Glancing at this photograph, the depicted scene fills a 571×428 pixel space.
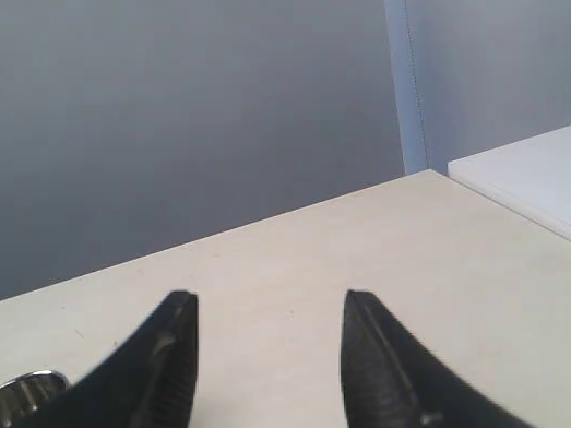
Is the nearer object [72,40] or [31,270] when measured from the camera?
[72,40]

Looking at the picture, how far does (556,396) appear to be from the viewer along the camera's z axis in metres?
0.369

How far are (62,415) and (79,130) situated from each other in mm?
875

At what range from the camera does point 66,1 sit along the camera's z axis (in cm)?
80.0

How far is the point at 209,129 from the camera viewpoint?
3.037 ft

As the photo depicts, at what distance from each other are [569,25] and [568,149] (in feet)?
1.472

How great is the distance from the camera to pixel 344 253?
1.939 ft

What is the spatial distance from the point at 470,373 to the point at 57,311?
1.447ft

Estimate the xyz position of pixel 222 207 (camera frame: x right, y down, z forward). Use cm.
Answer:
(-11.6, -1.1, 98.6)

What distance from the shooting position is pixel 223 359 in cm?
47.4

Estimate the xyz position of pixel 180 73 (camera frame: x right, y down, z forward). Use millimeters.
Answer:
(-174, -233, 879)

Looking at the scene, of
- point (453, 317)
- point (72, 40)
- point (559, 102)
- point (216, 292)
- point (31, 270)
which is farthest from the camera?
point (559, 102)

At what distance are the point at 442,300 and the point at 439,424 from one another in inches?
16.93

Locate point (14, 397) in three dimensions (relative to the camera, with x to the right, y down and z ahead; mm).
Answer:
(-186, 126, 377)

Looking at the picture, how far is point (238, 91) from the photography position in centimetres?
91.3

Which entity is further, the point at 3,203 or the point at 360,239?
the point at 3,203

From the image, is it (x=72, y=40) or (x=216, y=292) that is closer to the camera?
(x=216, y=292)

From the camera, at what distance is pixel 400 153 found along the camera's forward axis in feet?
3.398

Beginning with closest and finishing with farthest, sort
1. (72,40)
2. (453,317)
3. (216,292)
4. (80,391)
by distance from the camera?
(80,391) → (453,317) → (216,292) → (72,40)

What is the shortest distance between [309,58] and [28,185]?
51.8 cm

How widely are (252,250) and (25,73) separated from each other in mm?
484

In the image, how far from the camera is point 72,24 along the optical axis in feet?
2.669

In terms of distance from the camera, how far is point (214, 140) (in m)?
0.935
